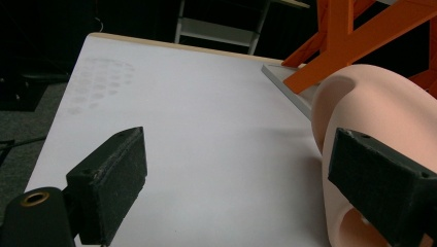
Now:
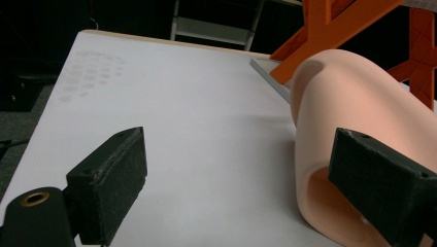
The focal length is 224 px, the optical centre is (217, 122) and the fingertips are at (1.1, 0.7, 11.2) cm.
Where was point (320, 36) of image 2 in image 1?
[341, 46]
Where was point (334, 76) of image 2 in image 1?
[367, 94]
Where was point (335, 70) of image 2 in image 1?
[368, 88]
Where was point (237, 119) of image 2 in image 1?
[251, 132]
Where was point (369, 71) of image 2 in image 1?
[404, 89]
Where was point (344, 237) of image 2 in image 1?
out of view
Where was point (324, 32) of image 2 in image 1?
[345, 42]
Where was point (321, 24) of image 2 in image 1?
[342, 33]
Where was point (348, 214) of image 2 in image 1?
out of view
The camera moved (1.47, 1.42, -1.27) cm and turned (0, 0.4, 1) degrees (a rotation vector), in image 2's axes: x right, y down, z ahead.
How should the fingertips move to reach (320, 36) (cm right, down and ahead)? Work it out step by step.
In image 1: (341, 46)
Lens distortion: small
With the camera's turn undone = (341, 46) rotated by (0, -0.4, -1) degrees = (338, 44)
Parallax in x = 338 − 320 = 18 px
Pixels from centre = 338 − 217 = 121 px
Depth = (focal length × move right − pixels from centre × move ahead) ÷ parallax = (224 × 1.47 − 121 × (-1.27)) ÷ 18 = (329.28 − (-153.67)) ÷ 18 = 482.95 ÷ 18 = 26.8 cm
Right of the camera ≈ 12.4 cm
Down from the camera ≈ -10.5 cm
From the fingertips = (right, down, depth) − fingertips = (12.4, -10.5, 26.8) − (1.1, 0.7, 11.2) = (11.3, -11.2, 15.6) cm
Between the fingers? no
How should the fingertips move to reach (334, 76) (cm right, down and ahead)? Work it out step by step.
In image 1: (367, 94)
Lens distortion: small
With the camera's turn undone = (367, 94) rotated by (0, -0.4, -1) degrees = (364, 92)
Parallax in x = 364 − 334 = 30 px
Pixels from centre = 364 − 217 = 147 px
Depth = (focal length × move right − pixels from centre × move ahead) ÷ parallax = (224 × 1.47 − 147 × (-1.27)) ÷ 30 = (329.28 − (-186.69)) ÷ 30 = 515.97 ÷ 30 = 17.2 cm
Right of the camera = (x − centre x) × depth ÷ focal length = (334 − 217) × 17.2 ÷ 224 = 9.0 cm
Down from the camera = (y − centre y) × depth ÷ focal length = (76 − 122) × 17.2 ÷ 224 = -3.5 cm
From the fingertips = (right, down, depth) − fingertips = (9.0, -3.5, 17.2) − (1.1, 0.7, 11.2) = (7.9, -4.2, 6.0) cm
Between the fingers? no
